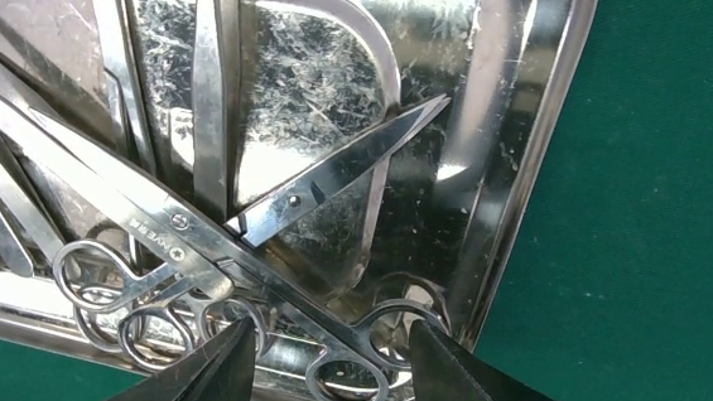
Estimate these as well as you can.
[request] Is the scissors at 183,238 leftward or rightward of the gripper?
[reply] I'd say left.
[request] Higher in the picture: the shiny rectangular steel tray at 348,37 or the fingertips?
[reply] In the picture, the shiny rectangular steel tray at 348,37 appears higher than the fingertips.
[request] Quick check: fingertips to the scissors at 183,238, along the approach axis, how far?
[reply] 2.2 cm or so.
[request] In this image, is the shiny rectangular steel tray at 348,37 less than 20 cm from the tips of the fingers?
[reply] Yes.
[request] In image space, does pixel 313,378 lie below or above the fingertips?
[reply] Pixel 313,378 appears below the fingertips in the photo.
